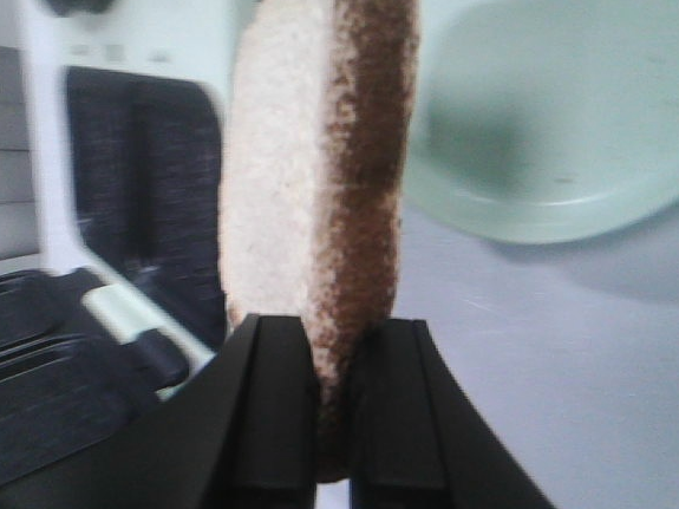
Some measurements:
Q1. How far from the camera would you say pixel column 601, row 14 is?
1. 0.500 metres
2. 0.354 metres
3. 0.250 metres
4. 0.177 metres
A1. 4

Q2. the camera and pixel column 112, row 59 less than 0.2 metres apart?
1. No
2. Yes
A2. 1

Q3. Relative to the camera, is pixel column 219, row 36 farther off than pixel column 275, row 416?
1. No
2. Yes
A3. 2

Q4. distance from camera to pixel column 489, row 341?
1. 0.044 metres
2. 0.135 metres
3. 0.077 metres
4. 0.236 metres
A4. 4

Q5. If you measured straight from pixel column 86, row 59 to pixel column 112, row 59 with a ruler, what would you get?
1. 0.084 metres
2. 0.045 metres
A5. 2

